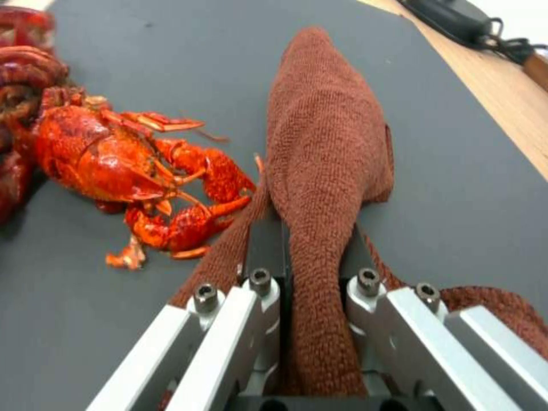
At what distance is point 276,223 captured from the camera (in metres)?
0.113

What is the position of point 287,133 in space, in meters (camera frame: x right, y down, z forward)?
(0.006, -0.025, 0.121)

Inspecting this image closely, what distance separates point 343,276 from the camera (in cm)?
9.4

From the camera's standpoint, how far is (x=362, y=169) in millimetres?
114

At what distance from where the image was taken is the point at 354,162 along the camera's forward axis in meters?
0.111

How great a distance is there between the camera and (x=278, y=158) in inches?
4.70

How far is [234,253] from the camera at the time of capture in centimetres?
11.2

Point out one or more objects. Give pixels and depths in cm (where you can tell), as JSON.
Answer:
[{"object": "towel", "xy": [328, 160], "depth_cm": 10.8}, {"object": "shrimp", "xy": [115, 160]}]

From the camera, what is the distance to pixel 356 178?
0.362ft

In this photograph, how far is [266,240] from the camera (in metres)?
0.107
